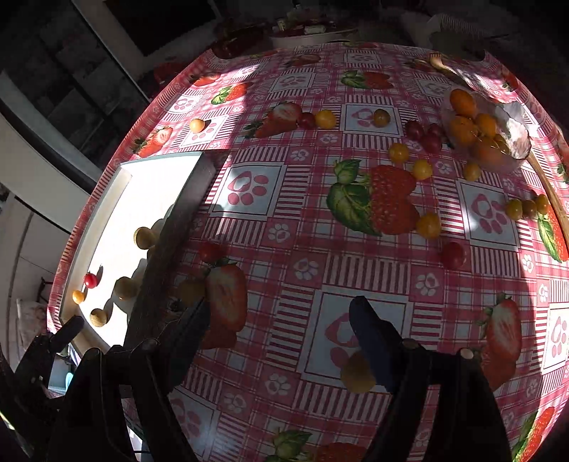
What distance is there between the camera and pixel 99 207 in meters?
0.27

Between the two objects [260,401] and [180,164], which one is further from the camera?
[180,164]

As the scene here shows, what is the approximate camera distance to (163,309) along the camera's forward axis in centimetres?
19.2

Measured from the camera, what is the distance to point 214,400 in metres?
0.14

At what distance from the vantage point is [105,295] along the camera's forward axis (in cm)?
22.0

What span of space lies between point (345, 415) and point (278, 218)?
0.569 ft

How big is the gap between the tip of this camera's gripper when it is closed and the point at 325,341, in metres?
0.05

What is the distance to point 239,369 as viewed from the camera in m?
0.15

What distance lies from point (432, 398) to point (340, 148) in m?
0.25

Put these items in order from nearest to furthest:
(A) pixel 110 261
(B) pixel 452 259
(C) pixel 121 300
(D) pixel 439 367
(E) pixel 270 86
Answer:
(D) pixel 439 367 → (B) pixel 452 259 → (C) pixel 121 300 → (A) pixel 110 261 → (E) pixel 270 86

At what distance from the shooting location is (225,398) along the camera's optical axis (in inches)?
5.58

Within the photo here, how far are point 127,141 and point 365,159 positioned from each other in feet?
1.34

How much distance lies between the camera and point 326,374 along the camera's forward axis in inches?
5.21

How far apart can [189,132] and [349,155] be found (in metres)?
0.28

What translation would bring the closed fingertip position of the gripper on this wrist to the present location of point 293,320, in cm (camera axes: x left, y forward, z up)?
(-1.0, 2.7, -2.1)

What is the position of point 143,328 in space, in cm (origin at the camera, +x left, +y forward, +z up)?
(13.3, 17.2, -8.4)

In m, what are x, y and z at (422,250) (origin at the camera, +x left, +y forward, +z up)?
(-0.114, 0.146, -0.006)

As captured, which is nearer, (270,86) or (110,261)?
(110,261)

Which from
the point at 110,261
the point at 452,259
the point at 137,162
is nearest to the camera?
the point at 452,259

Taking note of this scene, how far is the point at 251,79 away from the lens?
0.36 metres

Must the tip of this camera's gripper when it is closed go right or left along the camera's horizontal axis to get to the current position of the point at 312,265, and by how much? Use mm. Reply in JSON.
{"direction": "right", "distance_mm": 25}

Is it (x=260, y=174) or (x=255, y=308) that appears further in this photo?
(x=260, y=174)

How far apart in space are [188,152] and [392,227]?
0.23 metres

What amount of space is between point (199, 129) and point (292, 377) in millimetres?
354

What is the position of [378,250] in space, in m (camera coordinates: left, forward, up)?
(-0.077, 0.158, -0.006)

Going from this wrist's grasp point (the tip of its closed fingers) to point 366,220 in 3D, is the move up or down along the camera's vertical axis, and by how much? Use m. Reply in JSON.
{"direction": "up", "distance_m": 0.055}

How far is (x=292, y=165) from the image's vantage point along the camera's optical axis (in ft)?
0.72
